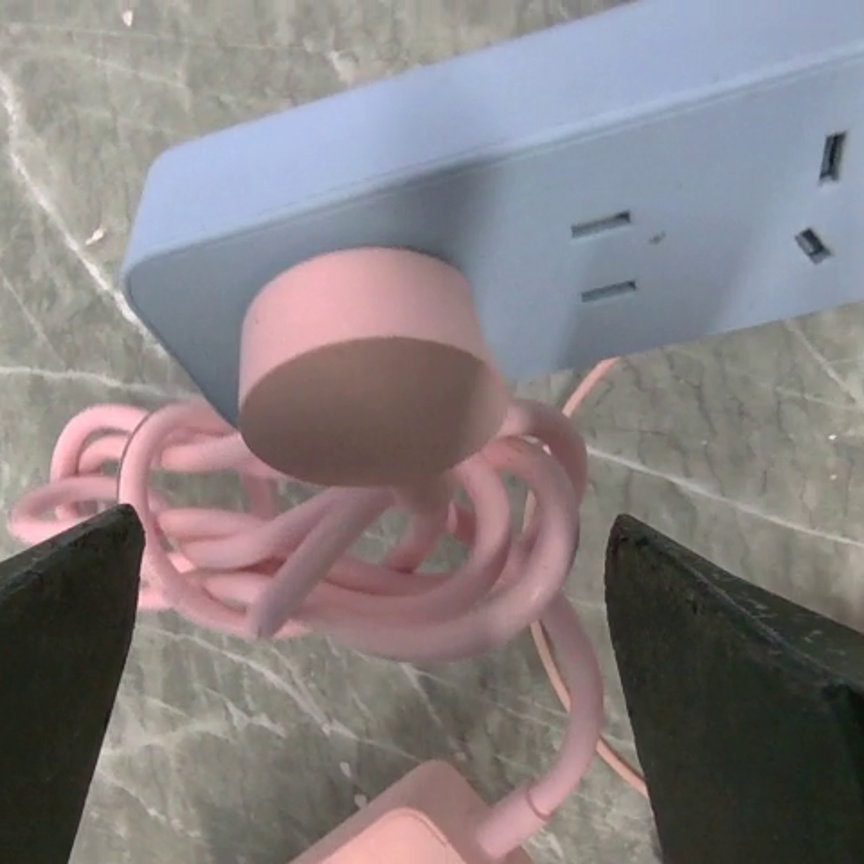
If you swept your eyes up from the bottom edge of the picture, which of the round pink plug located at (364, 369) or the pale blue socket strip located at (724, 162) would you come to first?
the round pink plug
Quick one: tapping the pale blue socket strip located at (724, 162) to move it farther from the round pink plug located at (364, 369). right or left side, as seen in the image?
left
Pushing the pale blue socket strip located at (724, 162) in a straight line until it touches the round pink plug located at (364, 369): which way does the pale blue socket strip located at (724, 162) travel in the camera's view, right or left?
left
